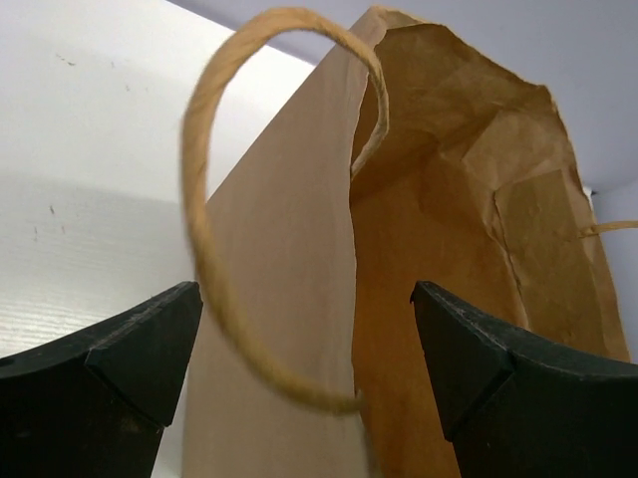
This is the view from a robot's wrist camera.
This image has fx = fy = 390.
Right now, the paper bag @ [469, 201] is 6.6in from the gripper tips.
